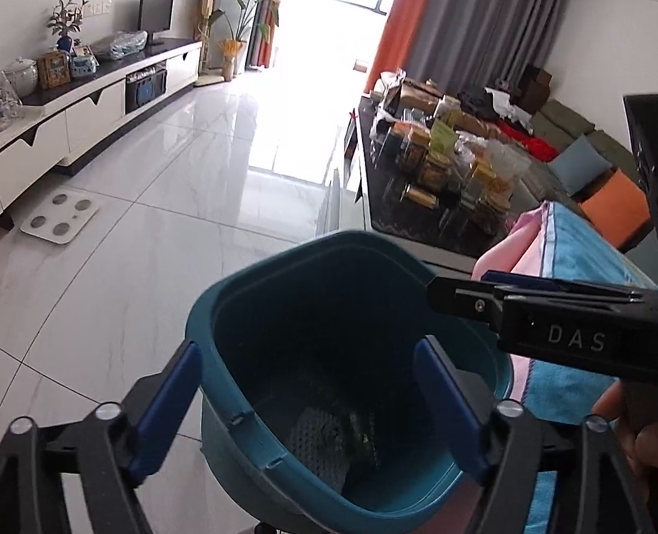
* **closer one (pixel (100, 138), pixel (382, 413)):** Pixel (382, 413)
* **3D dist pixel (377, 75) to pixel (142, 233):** 2.95 meters
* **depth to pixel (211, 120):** 1.90 meters
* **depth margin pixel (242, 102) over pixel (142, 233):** 1.19 meters
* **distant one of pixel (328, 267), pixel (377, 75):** Pixel (377, 75)
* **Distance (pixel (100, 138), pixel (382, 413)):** 1.72 meters
